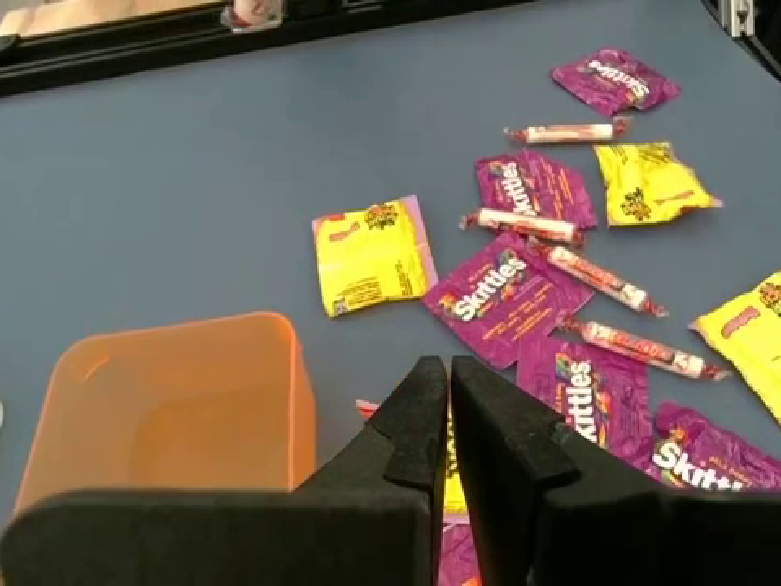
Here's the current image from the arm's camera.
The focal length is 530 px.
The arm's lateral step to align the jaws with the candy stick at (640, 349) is 12.6 centimeters right.
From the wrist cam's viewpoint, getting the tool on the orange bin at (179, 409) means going down.
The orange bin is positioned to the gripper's left.
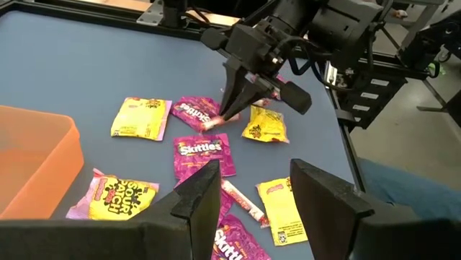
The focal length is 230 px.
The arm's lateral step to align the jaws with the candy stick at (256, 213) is 1.9 centimeters right.
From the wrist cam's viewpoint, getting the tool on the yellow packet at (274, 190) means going down.
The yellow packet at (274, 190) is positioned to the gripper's right.
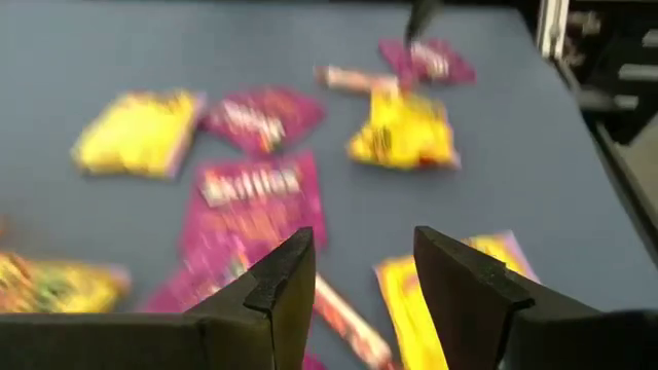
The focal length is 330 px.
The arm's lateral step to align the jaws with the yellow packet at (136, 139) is 15.0 centimeters left.
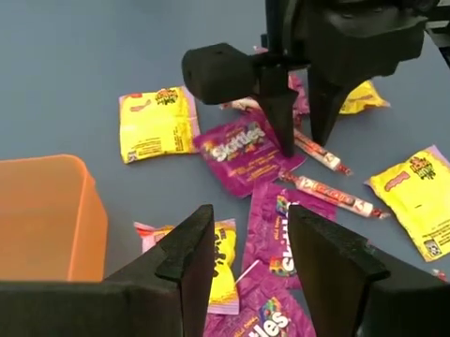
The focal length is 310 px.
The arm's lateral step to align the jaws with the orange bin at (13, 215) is 18.3 centimeters left.
